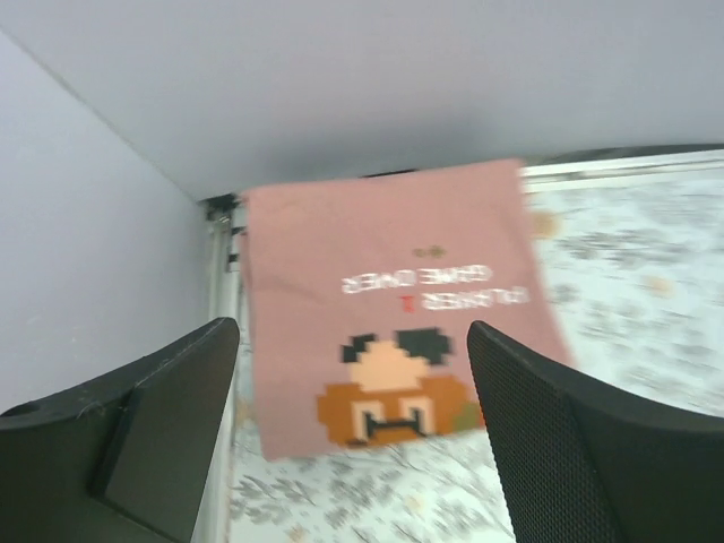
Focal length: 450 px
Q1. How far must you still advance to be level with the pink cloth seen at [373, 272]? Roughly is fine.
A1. 0.14 m

